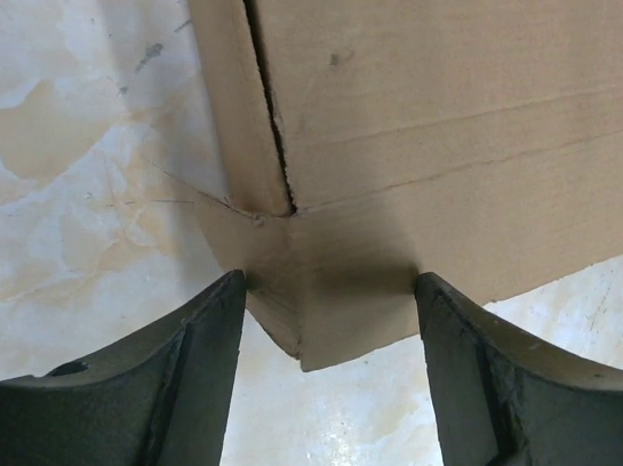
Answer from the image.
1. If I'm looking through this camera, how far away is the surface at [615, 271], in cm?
Around 29.3 cm.
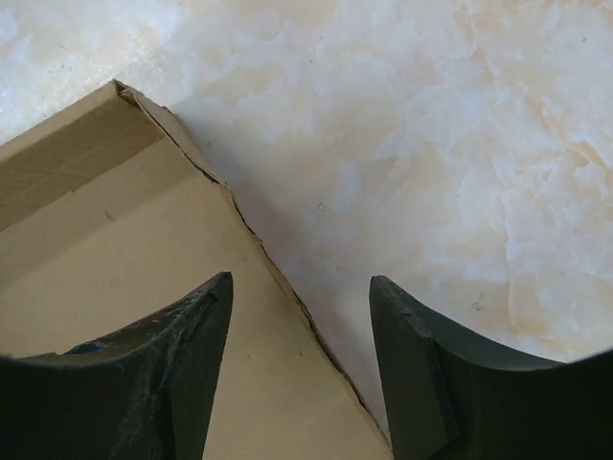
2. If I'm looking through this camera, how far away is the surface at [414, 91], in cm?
Around 18.5 cm.
